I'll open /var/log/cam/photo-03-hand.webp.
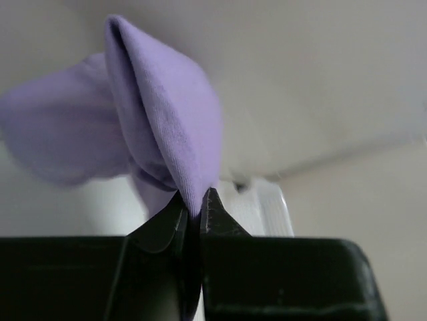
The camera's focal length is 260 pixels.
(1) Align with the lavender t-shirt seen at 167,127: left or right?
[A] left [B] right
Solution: A
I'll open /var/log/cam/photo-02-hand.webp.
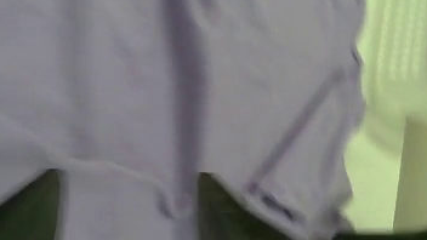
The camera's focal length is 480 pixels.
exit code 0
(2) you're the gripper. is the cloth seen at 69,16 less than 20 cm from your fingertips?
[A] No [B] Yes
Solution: B
